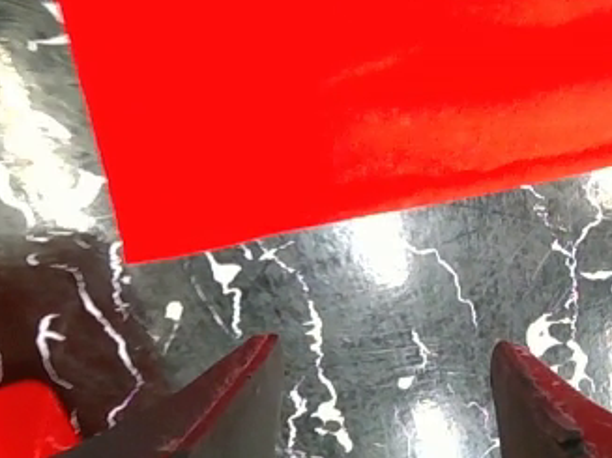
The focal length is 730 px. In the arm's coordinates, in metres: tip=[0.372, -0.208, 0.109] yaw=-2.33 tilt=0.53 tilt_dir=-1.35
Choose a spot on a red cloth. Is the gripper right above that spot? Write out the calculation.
Red cloth: at (337, 14)
Spot straight below the gripper: (300, 210)
Error right in the picture ~ 0.014 m
Error up in the picture ~ 0.058 m
Picture right, in the arm's axes = (cos(yaw), sin(yaw)) = (cos(-2.33), sin(-2.33)) = (-0.688, -0.725)
Picture up, in the arm's axes = (-sin(yaw), cos(yaw)) = (0.725, -0.688)
Move = error right * picture right + error up * picture up = 0.014 * (-0.688, -0.725) + 0.058 * (0.725, -0.688) = (0.032, -0.050) m
Target = tip + move = (0.372, -0.208) + (0.032, -0.050) = (0.404, -0.258) m
Length of the move = sqrt(0.032**2 + (-0.050)**2) = 0.059 m
Lined up (within 0.02 m)? 0.059 >= 0.02, so no
